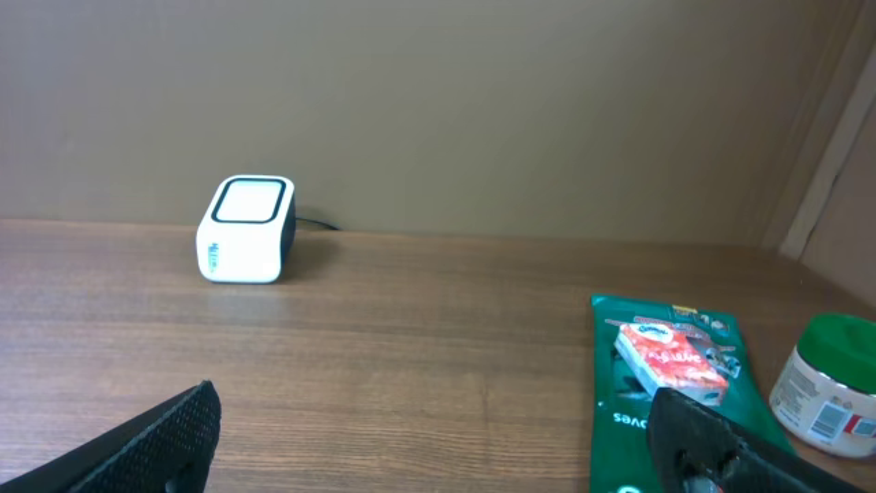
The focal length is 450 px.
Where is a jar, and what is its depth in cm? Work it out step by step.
Location: (823, 396)
Endpoints: (822, 315), (822, 448)
Apparent size = 448 - 315 = 133 px
Real size: about 9.7 cm
Distance from the camera = focal length * real size / apparent size = 450 * 9.7 / 133 = 32.8 cm
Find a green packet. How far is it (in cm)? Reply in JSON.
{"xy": [622, 470], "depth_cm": 28.7}
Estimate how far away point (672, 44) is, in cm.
54.9
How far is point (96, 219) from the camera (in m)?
0.62
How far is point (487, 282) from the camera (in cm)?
52.9
